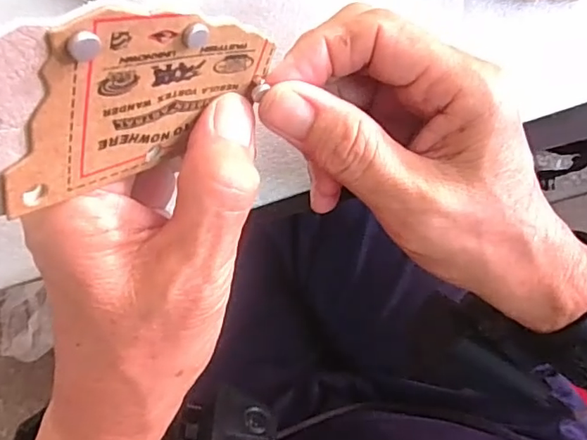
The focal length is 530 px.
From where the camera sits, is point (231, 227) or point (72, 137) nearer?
point (72, 137)

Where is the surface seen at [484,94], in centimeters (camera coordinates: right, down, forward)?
(6.0, -4.0, 16.1)

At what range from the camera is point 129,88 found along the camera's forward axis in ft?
0.453

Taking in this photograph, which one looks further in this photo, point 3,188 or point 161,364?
point 161,364

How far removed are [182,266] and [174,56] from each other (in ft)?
0.195

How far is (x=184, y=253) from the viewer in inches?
6.25

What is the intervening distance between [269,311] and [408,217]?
0.300 m

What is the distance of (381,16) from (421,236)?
2.86 inches

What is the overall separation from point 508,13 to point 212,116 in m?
0.159

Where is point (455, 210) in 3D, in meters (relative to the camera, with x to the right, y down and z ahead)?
(0.051, -0.004, 0.166)

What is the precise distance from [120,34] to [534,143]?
19.8cm

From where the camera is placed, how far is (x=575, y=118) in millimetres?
246

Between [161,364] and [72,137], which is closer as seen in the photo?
[72,137]

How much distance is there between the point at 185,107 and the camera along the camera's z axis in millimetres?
159

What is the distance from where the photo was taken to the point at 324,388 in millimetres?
409

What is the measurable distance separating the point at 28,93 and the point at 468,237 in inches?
5.17

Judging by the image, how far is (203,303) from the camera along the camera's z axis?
0.540 feet

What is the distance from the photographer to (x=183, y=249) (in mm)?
159

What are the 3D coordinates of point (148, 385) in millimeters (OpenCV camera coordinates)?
(-44, 49, 173)

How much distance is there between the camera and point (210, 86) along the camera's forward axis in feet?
0.524

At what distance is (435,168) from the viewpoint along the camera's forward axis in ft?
0.561
